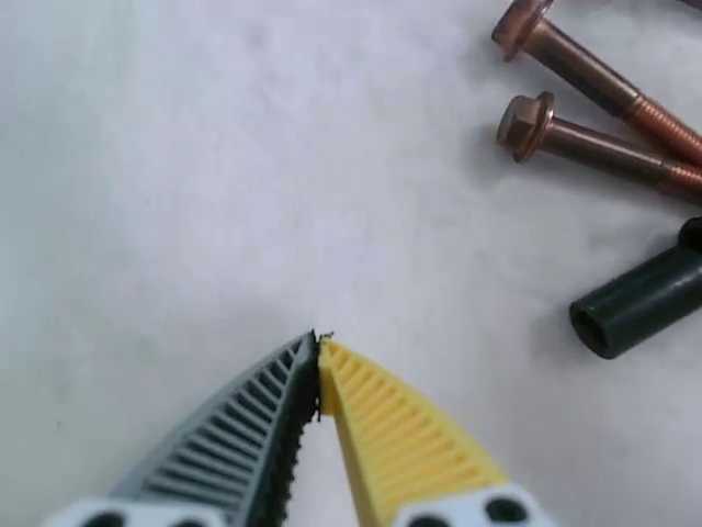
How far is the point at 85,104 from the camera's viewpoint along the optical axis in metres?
0.16

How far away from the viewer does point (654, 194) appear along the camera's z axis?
15.3cm

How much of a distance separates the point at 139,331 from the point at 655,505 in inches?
6.20

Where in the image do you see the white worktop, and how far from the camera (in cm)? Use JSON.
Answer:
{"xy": [163, 164], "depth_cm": 15.8}

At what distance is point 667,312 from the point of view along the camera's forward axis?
0.449 feet

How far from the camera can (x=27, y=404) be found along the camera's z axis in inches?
5.92

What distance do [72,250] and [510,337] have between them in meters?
0.14

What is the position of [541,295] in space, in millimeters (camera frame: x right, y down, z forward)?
(56, 9, 148)

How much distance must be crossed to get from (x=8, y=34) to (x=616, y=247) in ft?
0.69

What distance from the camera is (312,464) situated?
0.14 metres

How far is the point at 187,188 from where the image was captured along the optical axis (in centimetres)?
15.6

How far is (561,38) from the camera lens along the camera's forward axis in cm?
15.0

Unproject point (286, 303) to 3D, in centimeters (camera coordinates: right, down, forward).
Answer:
(-2.0, 1.1, 14.9)

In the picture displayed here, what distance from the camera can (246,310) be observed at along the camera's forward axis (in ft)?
0.49

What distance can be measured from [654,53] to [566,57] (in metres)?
0.03

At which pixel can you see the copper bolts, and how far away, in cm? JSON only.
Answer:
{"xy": [582, 138], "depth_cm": 14.8}
